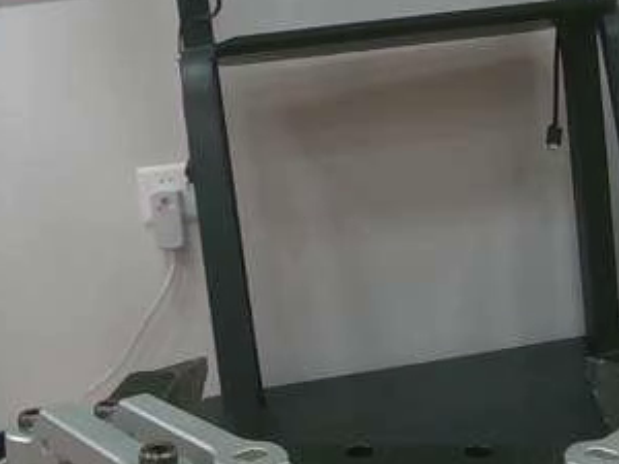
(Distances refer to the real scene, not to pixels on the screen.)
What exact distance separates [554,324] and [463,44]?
463 mm

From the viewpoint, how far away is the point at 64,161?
3.956ft

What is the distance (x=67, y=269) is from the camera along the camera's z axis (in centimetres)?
123.5

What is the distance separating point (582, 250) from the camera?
1.147 metres

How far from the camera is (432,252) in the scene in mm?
1238

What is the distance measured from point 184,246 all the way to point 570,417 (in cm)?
59.6

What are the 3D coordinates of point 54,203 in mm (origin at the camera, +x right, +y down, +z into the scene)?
(-375, -44, 1217)

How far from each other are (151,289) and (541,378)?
1.925 ft

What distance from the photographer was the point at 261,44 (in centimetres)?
90.7

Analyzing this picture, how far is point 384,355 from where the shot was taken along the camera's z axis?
1.264 meters

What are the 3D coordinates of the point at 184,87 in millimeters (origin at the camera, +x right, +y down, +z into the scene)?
(-144, -170, 946)

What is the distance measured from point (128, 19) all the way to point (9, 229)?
14.12 inches

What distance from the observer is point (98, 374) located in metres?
1.264

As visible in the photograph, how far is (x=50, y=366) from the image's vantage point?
126.1 cm

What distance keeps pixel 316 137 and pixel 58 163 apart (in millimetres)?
381

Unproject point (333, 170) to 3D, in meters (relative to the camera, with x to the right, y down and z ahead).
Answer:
(0.037, -0.094, 1.212)

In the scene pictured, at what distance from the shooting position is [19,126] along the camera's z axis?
1.195m

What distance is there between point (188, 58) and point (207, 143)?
0.344ft
